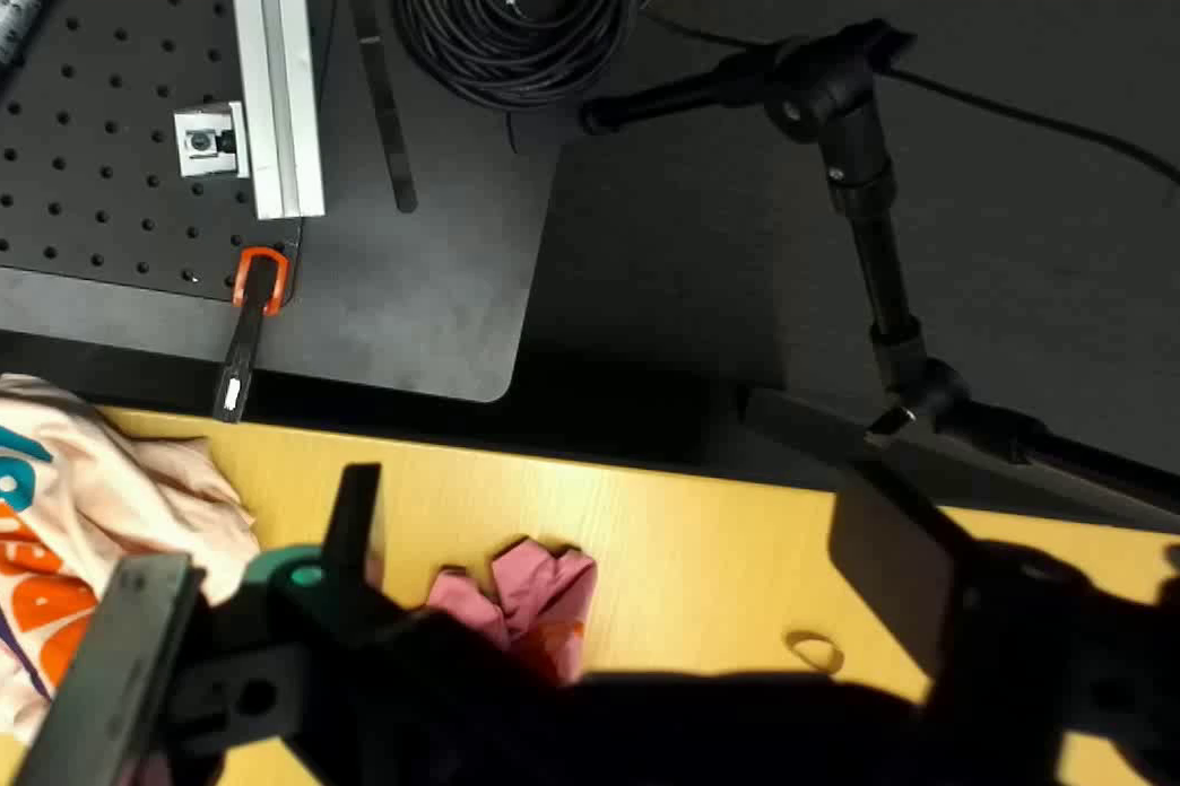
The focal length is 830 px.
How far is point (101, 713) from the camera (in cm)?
8.6
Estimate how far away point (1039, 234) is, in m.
1.427
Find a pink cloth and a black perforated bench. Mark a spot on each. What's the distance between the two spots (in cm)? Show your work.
Pink cloth: pixel (535, 599), depth ≈ 59.6 cm
Black perforated bench: pixel (80, 148), depth ≈ 48.2 cm
Offset across the image ≈ 39.7 cm
Depth offset = 59.6 - 48.2 = 11.4 cm
Total distance = √(offset across the image² + depth offset²) = √(39.7² + 11.4²) = 41.3 cm
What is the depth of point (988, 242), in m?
1.413
